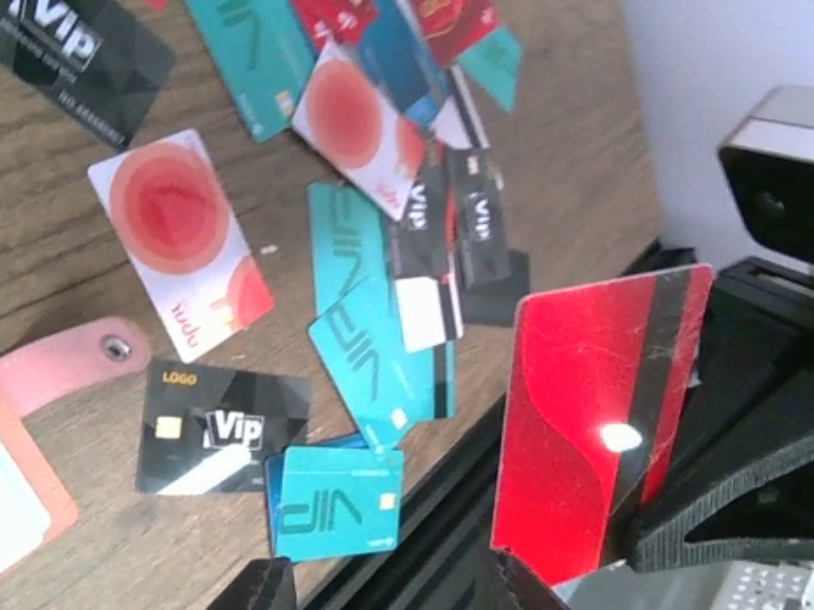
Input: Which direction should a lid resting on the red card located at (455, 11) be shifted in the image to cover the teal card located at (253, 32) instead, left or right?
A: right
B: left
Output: B
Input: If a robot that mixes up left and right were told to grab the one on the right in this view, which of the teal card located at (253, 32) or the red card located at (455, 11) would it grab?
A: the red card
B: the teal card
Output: B
